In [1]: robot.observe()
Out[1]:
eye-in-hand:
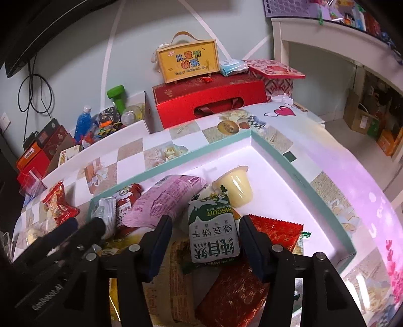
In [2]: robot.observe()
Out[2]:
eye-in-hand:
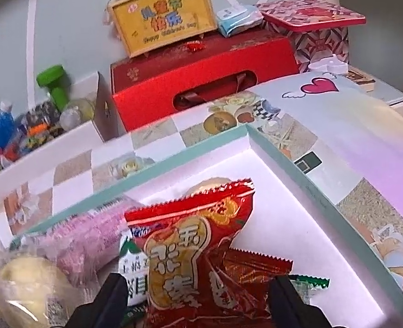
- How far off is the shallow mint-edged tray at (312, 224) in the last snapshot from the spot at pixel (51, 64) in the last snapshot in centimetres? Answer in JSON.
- {"estimate_cm": 67.1}
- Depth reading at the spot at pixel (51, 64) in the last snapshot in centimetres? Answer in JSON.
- {"estimate_cm": 59.6}
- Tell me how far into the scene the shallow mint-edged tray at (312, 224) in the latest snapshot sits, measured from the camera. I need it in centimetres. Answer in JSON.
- {"estimate_cm": 20.3}
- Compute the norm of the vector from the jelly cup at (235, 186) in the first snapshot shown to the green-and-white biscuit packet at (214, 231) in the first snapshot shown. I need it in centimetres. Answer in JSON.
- {"estimate_cm": 6.3}
